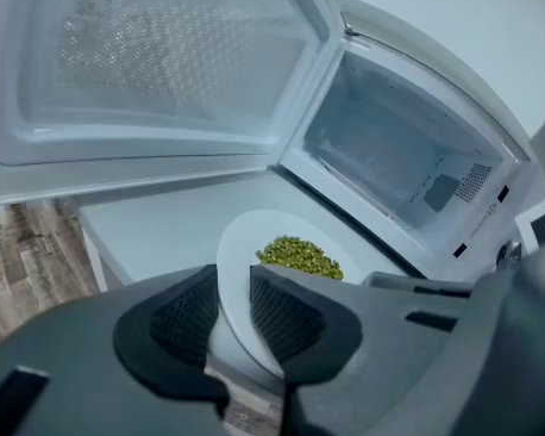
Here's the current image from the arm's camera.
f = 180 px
Prompt: Out of the surface at column 236, row 123 and the surface at column 252, row 199, which one is the farther away?
Options: the surface at column 252, row 199 | the surface at column 236, row 123
Response: the surface at column 252, row 199

Prompt: How far is the surface at column 81, row 128 from where the picture was taken?
Options: 1.5 in | 1.0 in | 2.3 in
Response: 2.3 in

Prompt: Length of the straight line joining the surface at column 174, row 126 and the surface at column 236, row 123?
Options: 0.9 in | 2.8 in | 1.9 in | 1.3 in
Response: 2.8 in

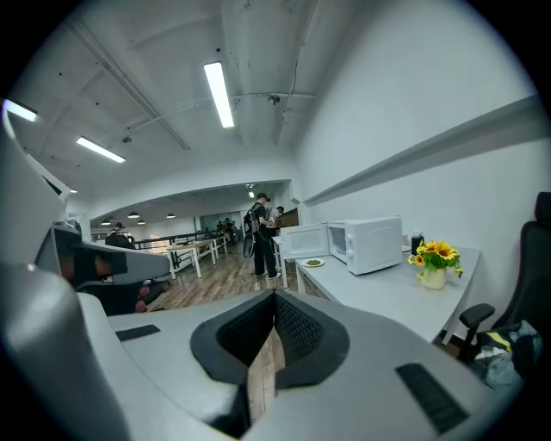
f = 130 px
Prompt: Out of the surface at column 203, row 168 and the surface at column 355, row 159, which one is the farther away?
Options: the surface at column 203, row 168 | the surface at column 355, row 159
Response: the surface at column 203, row 168

Prompt: How far is the surface at column 187, row 183 from where the picture was taken?
Options: 171.6 in | 115.6 in
Response: 115.6 in

Prompt: Length of the straight line joining the surface at column 307, row 114 and the surface at column 215, row 248?
Options: 278.2 in | 181.3 in | 118.2 in | 426.9 in
Response: 181.3 in

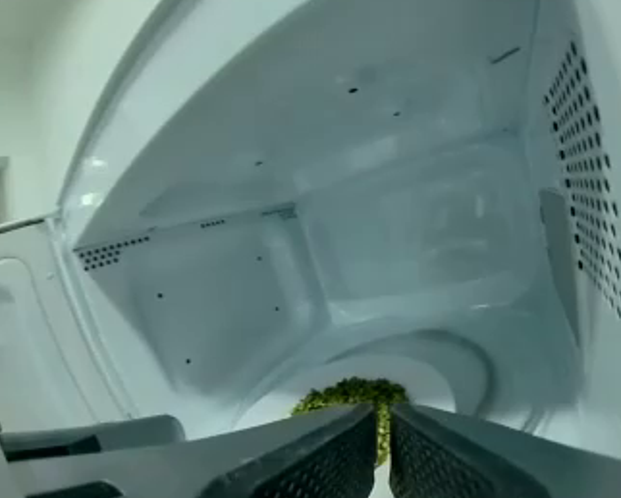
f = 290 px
Prompt: Out of the surface at column 513, row 226 and the surface at column 407, row 182, which one is the farther away?
Options: the surface at column 407, row 182 | the surface at column 513, row 226
Response: the surface at column 407, row 182

Prompt: How far is the surface at column 276, row 246 from where the picture was taken?
Options: 9.4 in | 36.3 in | 23.1 in | 14.8 in
Response: 14.8 in

Prompt: Length of the straight line joining the surface at column 207, row 346 and the surface at column 407, row 182?
Options: 7.1 in | 10.5 in
Response: 10.5 in

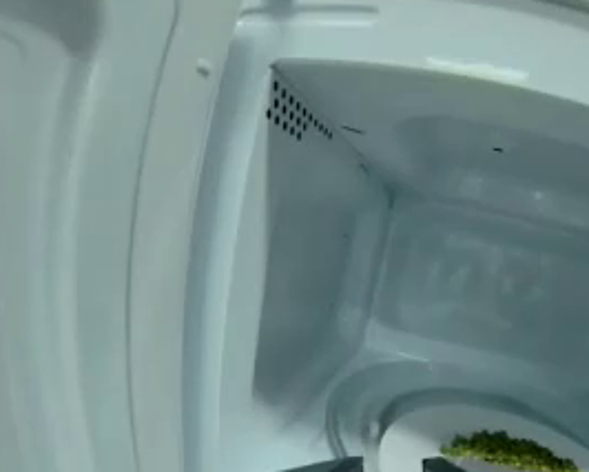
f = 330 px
Prompt: Out of the surface at column 401, row 466 and the surface at column 401, row 138, which one is the farther away?
Options: the surface at column 401, row 466 | the surface at column 401, row 138
Response: the surface at column 401, row 138

Prompt: How far is the surface at column 311, row 364 from where the picture was taken?
Options: 9.7 in | 53.7 in | 30.4 in | 17.2 in
Response: 9.7 in

Prompt: Length of the straight line joining the surface at column 200, row 417 and the surface at column 401, row 138?
Options: 6.3 in | 10.8 in
Response: 6.3 in

